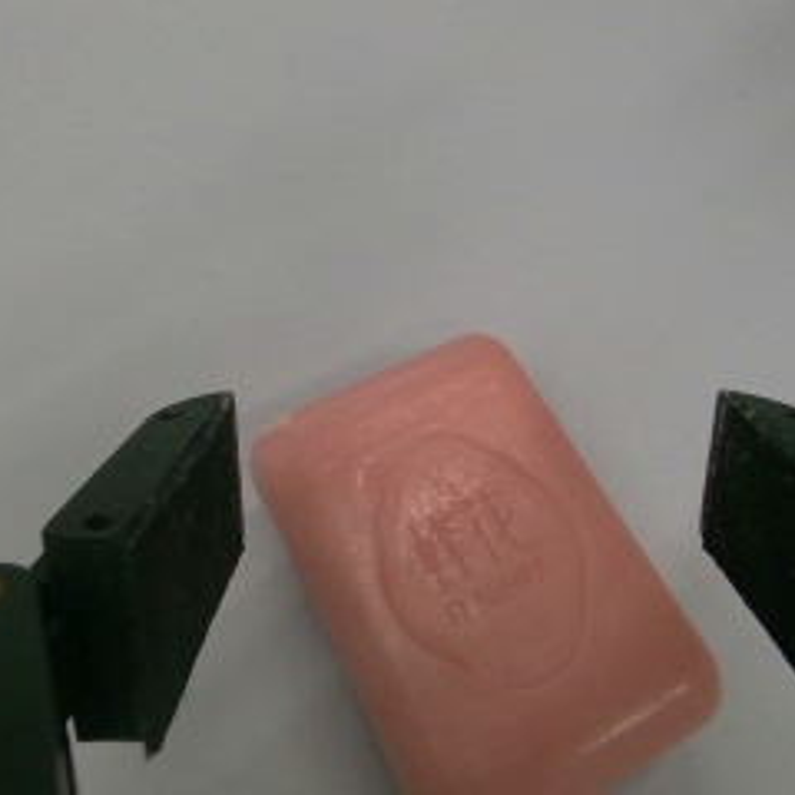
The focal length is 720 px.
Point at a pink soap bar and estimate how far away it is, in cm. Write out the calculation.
Position in the image: (485, 574)
Edges: (339, 653), (621, 520)
Size in the image = √((621 − 339)² + (653 − 520)²) = 312 px
Actual size ≈ 5.1 cm
Distance = focal length × actual size / size in the image = 720 × 5.1 / 312 = 11.8 cm
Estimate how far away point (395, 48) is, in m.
0.206
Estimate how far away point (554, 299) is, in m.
0.172
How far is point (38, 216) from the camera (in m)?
0.177
